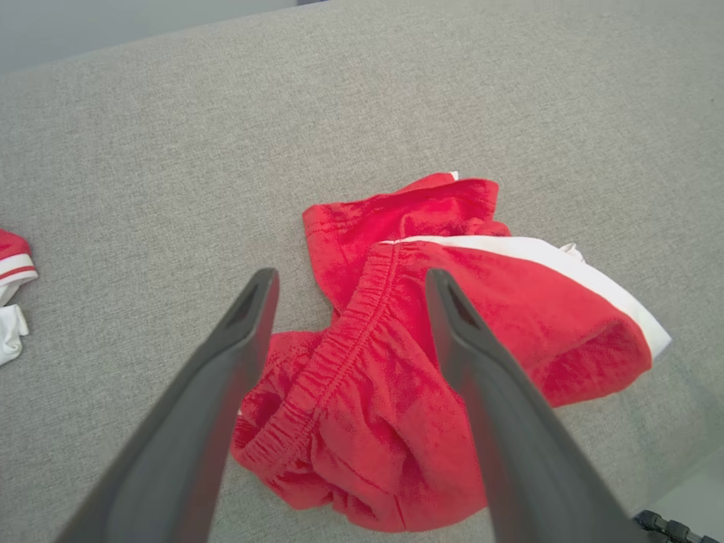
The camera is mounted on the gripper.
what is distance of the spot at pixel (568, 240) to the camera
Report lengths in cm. Maybe 27.7 cm.
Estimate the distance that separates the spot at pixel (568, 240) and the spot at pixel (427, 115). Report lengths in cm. They're about 14.5 cm apart.
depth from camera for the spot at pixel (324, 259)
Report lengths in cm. Maybe 22.9 cm.
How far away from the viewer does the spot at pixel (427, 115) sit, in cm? Approximately 29.7 cm.
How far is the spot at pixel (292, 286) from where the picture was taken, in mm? I'd say 238 mm.
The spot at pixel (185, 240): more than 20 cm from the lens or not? yes
